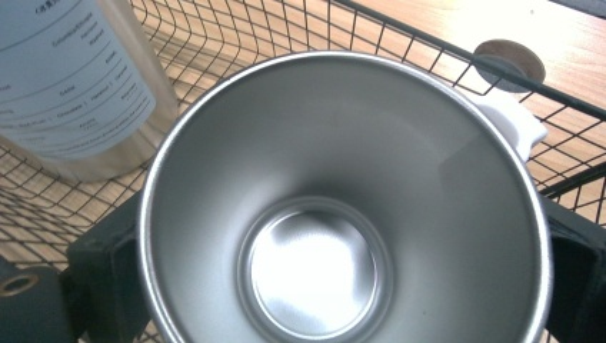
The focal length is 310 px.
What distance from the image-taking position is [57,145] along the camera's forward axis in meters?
0.14

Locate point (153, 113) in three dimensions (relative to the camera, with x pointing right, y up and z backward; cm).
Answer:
(-7.9, 3.1, -16.5)

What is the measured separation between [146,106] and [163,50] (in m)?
0.09

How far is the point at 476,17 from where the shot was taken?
241 millimetres

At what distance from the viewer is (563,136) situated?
196 mm

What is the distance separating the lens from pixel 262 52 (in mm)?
222

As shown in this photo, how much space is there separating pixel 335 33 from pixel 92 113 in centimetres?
16.7

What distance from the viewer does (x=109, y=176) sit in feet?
0.57

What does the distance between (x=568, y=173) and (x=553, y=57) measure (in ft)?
0.31

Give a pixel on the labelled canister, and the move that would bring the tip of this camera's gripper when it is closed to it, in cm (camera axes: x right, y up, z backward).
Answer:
[73,79], offset (-9.7, 4.2, -0.6)

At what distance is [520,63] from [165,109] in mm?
248

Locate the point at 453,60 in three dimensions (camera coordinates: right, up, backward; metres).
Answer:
(0.108, 0.078, -0.220)

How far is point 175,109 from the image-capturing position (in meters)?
0.19

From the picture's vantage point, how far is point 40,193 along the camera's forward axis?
0.574 feet

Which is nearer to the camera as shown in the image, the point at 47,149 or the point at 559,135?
the point at 47,149

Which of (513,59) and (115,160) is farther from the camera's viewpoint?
(513,59)

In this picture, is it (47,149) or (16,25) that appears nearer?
(16,25)

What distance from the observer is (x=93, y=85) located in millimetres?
126
